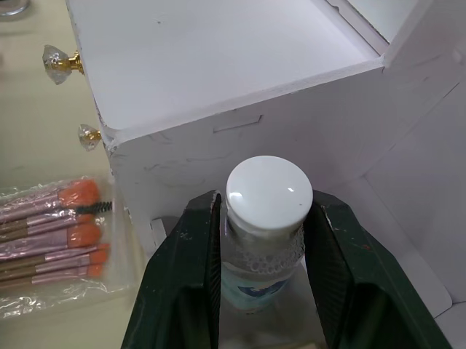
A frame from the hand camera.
**Question:** How far into the scene is the white cap, counting from the camera?
A. 14.1 cm
B. 7.7 cm
**Answer:** B

**Question:** The white cap width?
A. 4.5 cm
B. 2.3 cm
C. 8.7 cm
D. 17.0 cm
**Answer:** B

